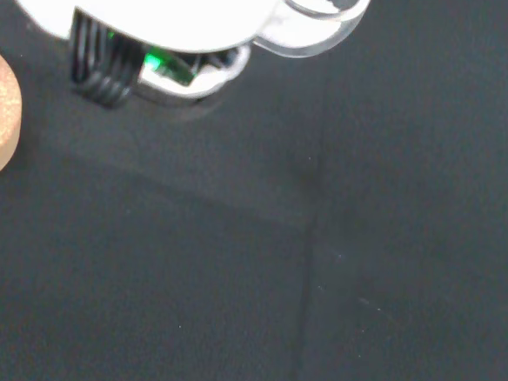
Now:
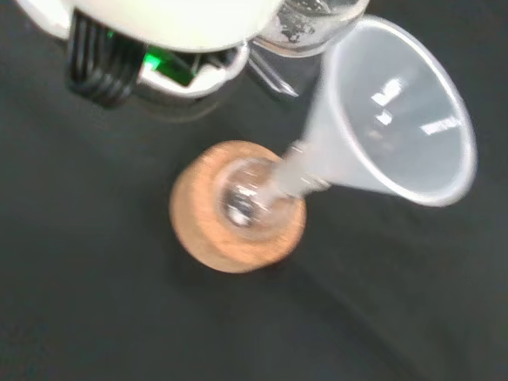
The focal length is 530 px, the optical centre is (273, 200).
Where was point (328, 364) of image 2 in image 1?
[134, 256]
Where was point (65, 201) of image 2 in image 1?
out of view
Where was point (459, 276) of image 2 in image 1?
[290, 103]
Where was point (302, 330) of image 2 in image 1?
[85, 231]
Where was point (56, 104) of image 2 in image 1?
out of view
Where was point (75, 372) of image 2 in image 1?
out of view
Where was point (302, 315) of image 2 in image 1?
[80, 214]
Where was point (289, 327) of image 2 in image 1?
[64, 233]
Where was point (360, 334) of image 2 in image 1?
[171, 209]
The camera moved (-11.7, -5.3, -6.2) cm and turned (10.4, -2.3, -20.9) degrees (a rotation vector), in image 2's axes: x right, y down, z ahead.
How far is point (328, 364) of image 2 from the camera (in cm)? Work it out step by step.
Same point in image 1: (134, 256)
Lens distortion: small
With the camera's turn undone = (134, 256) rotated by (-10.4, 2.3, 20.9) degrees = (124, 302)
Shift in x = 124 - 328 = -204 px
Pixels from centre = 124 - 273 = -149 px
Depth = (focal length × move right - pixels from centre × move ahead) / shift = (530 × (-11.7) - (-149) × (-6.2)) / (-204) = (-6201 - 923.8) / (-204) = -7124.8 / (-204) = 34.9 cm
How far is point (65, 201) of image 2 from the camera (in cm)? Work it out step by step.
Same point in image 1: out of view, so can't triangulate
Estimated depth ≈ 29.0 cm
